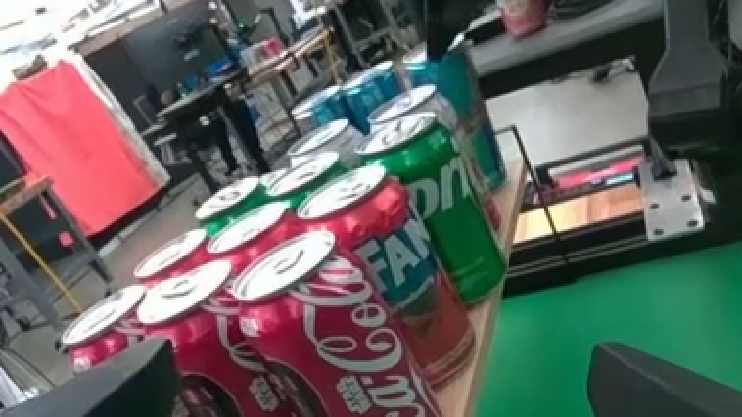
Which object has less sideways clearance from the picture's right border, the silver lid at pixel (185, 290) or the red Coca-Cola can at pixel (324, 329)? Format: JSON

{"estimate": "the red Coca-Cola can"}

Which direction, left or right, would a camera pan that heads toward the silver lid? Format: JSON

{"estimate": "left"}

